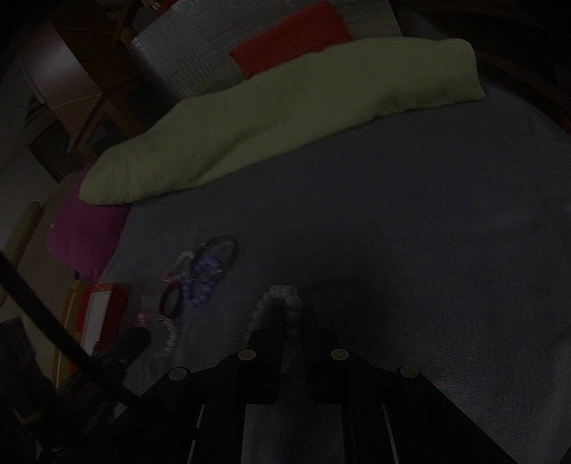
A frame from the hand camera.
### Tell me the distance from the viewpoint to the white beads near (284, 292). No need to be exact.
13 cm

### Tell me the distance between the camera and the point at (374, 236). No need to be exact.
16 cm

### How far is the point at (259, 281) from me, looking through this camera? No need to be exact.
19 cm

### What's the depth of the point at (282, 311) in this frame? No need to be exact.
11 cm

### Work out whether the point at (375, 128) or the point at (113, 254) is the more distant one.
the point at (113, 254)

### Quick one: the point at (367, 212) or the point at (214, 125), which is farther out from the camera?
the point at (214, 125)

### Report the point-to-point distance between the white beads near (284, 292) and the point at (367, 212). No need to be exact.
10 cm

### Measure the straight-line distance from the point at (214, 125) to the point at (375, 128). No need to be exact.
24 cm

